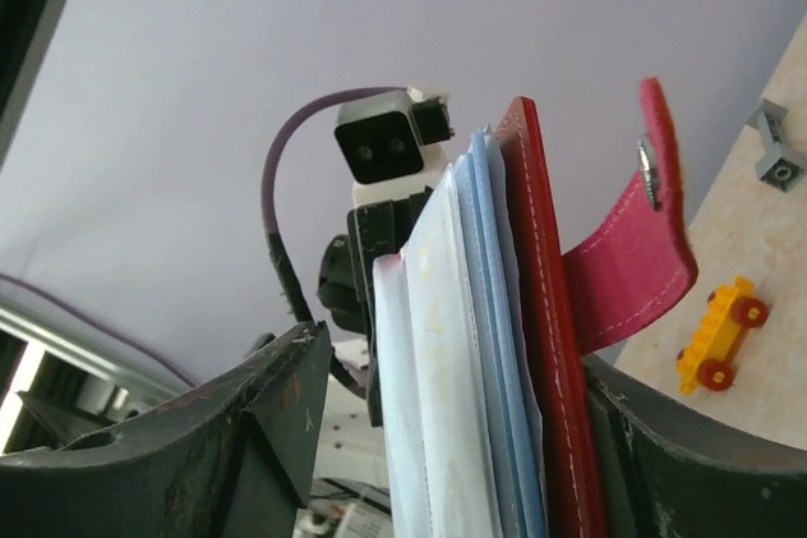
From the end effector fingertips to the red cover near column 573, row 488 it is 6 centimetres.
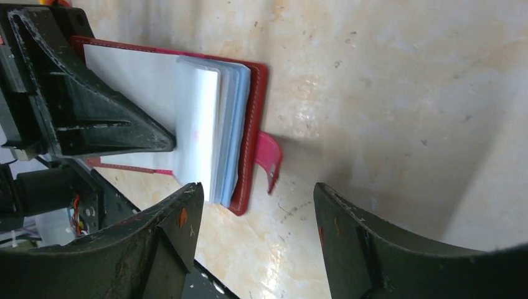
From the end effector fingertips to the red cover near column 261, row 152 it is 3 centimetres.
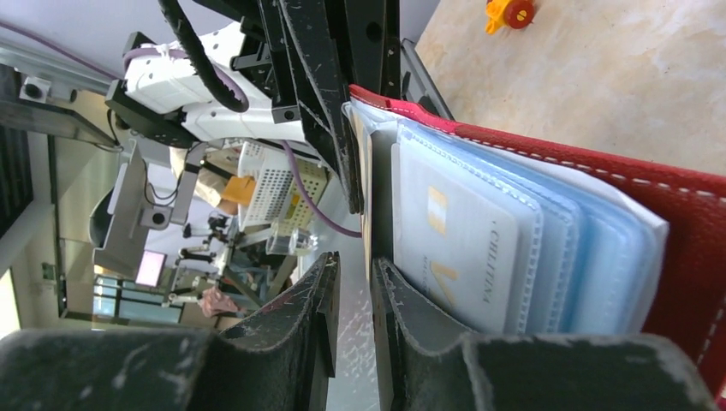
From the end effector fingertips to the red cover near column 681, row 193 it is 11 centimetres.
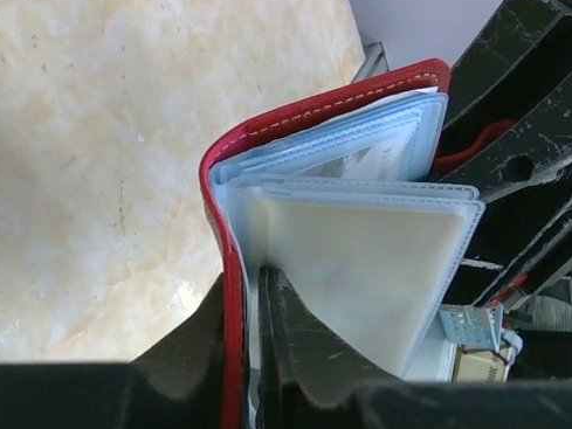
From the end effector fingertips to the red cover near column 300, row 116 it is 5 centimetres.
